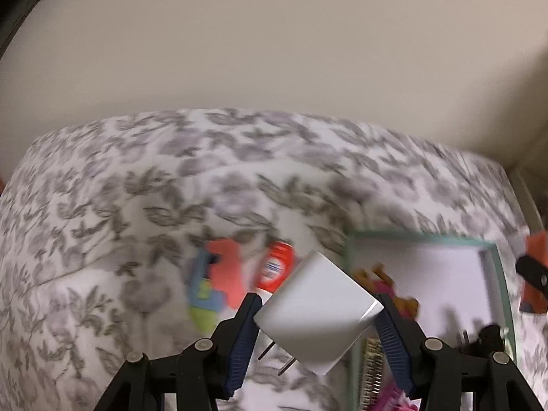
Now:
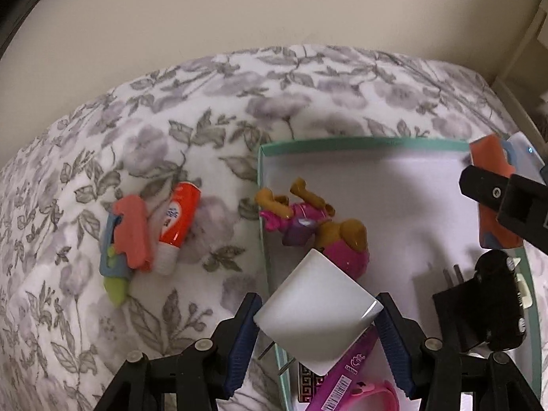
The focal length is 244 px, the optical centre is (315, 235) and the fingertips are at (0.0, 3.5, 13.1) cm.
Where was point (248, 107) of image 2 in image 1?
[330, 183]
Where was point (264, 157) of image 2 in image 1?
[351, 238]
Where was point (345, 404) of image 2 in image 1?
out of view
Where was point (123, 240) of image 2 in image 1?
[220, 279]
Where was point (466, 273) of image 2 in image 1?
[471, 337]
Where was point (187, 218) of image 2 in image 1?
[286, 274]
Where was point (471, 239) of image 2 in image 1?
[476, 313]
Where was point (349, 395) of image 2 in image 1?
out of view
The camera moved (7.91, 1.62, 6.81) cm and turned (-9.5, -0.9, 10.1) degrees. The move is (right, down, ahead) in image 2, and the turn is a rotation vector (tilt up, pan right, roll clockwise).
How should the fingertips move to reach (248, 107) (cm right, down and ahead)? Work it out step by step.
Same point in image 1: (330, 183)
Lens distortion: too large to triangulate
Estimated depth ~ 23.0 cm
Right of the camera ~ -7.2 cm
Down from the camera ~ -13.8 cm
From the fingertips = (right, down, depth) - fingertips = (-7.2, -13.8, 23.0) - (0.0, 3.5, 13.1) = (-7.2, -17.3, 9.9) cm
Between the fingers? no
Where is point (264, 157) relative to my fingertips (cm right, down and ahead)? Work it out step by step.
Same point in image 1: (351, 238)
Lens distortion: small
Corrected for the turn = (351, 238) rotated by (9.5, 0.9, -10.1) degrees = (352, 191)
Disparity in x = 352 - 264 = 88 px
Pixels from centre = 352 - 315 = 37 px
Depth = (focal length * move right - pixels from centre * move ahead) / disparity = (244 * 7.91 - 37 * 6.81) / 88 = (1930.04 - 251.97) / 88 = 1678.07 / 88 = 19.1 cm
Right of the camera ~ -4.2 cm
Down from the camera ~ -6.4 cm
From the fingertips = (right, down, depth) - fingertips = (-4.2, -6.4, 19.1) - (0.0, 3.5, 13.1) = (-4.2, -9.9, 6.0) cm
Between the fingers? no
